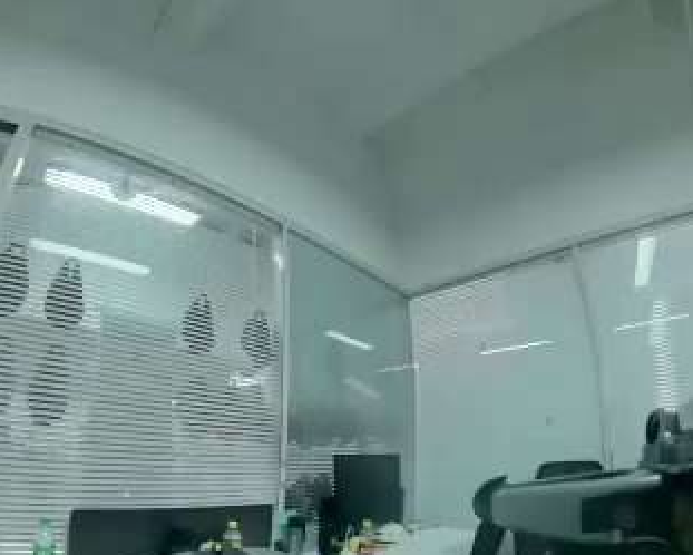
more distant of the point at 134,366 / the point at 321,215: the point at 321,215
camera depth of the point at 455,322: 8.0 ft
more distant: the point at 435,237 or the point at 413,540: the point at 435,237
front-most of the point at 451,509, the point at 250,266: the point at 250,266
